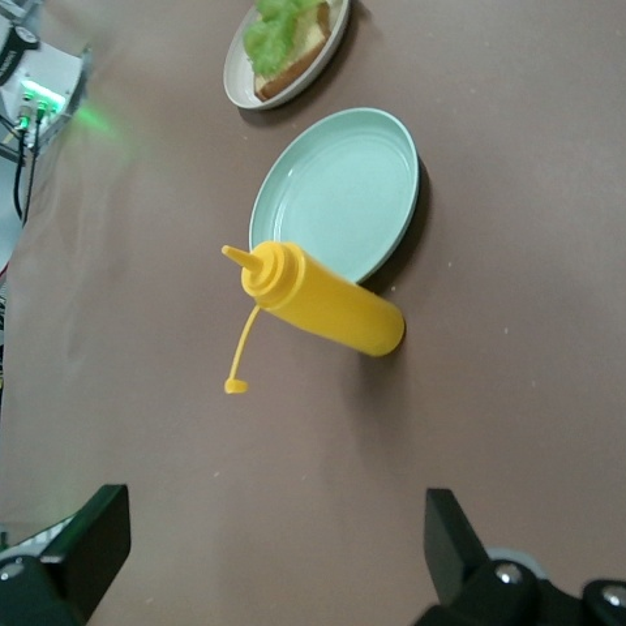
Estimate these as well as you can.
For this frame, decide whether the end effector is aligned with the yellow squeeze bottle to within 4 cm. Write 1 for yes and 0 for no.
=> 0
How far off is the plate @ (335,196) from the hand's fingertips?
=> approx. 38.4 cm
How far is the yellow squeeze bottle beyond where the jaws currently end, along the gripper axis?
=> approx. 14.6 cm
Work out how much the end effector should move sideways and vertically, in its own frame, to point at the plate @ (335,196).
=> right 3.5 cm, up 13.8 cm
